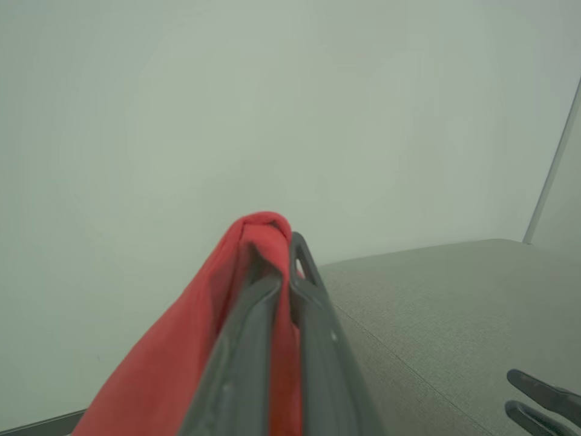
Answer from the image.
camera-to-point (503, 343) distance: 0.483 meters
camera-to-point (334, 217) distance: 0.764 meters
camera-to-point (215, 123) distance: 0.537 meters
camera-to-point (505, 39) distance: 0.852 meters
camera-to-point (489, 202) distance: 1.165 meters
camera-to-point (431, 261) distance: 0.787 meters
